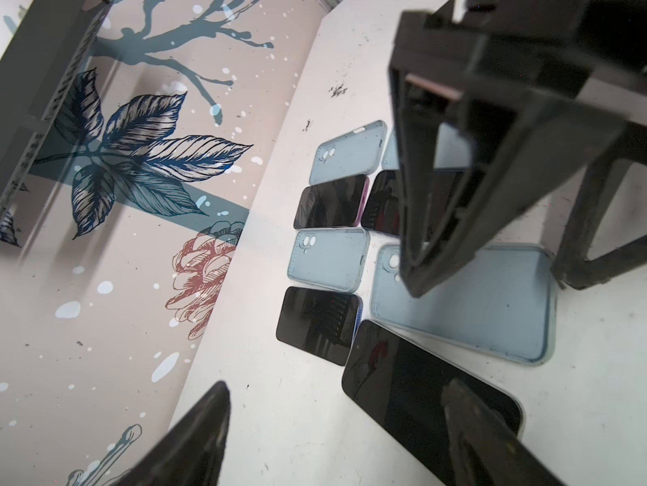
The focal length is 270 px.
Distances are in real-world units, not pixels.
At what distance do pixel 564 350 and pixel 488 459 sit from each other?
0.468 feet

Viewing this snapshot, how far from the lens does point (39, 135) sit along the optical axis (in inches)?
14.15

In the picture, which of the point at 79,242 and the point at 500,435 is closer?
the point at 500,435

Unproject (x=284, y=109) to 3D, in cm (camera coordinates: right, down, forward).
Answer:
(-9.8, -32.2, 70.4)

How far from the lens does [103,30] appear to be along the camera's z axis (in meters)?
0.50

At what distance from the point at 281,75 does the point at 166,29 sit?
0.821 feet

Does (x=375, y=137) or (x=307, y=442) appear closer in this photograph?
(x=307, y=442)

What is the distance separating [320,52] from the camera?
0.65 meters

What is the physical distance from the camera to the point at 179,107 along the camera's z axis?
0.58 m

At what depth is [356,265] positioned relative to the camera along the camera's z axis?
32.5 centimetres

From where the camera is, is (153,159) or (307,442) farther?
(153,159)

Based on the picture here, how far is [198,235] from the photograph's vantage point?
62.4 centimetres

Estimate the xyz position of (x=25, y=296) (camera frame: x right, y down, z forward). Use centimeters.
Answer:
(-50.4, 8.5, 48.6)

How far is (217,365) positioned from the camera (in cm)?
52.4

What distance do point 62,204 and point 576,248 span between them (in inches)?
27.47

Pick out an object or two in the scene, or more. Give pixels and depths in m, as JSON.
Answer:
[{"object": "glossy black phone", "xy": [411, 391], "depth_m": 0.222}, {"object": "white table", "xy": [621, 379], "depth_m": 0.141}, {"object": "empty pale blue translucent case", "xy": [473, 307], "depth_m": 0.211}]

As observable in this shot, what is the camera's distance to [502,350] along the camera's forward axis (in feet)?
0.62

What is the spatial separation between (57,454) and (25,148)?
1.689 feet
